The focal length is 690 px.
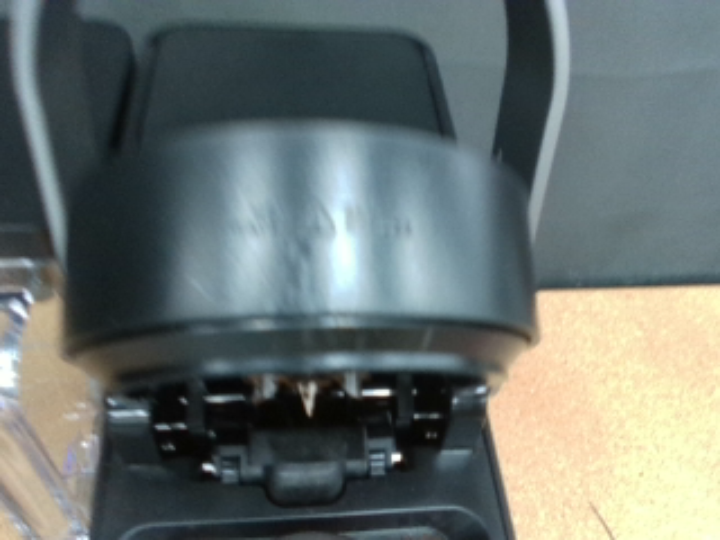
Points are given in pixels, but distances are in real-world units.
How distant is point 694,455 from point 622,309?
0.14 meters

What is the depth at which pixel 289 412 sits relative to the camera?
18.8 centimetres

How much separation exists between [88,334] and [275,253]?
0.04 meters

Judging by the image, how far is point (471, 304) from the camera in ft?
0.41

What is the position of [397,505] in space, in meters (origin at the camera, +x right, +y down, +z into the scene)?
(0.008, 0.069, 0.202)

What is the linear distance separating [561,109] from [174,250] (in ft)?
0.31

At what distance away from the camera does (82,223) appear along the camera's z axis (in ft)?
0.44

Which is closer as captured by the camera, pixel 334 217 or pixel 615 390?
pixel 334 217

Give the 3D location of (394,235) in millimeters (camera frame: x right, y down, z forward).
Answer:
(4, -6, 118)

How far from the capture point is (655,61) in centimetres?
50.5

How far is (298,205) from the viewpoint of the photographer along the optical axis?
0.12m

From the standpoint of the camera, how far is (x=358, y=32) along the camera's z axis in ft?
0.97

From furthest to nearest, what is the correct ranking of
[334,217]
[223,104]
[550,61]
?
[223,104] → [550,61] → [334,217]

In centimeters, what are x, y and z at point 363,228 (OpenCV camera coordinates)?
(-0.1, -0.7, 11.7)

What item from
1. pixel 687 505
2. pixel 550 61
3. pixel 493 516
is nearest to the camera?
pixel 550 61

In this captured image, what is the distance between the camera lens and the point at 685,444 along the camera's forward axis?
1.749 feet

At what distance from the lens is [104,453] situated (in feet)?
0.67

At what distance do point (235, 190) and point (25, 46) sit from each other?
0.203 feet

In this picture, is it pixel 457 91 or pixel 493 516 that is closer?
pixel 493 516

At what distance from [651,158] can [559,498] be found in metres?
0.28

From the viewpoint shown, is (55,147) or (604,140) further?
(604,140)

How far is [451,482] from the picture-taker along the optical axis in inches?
8.15
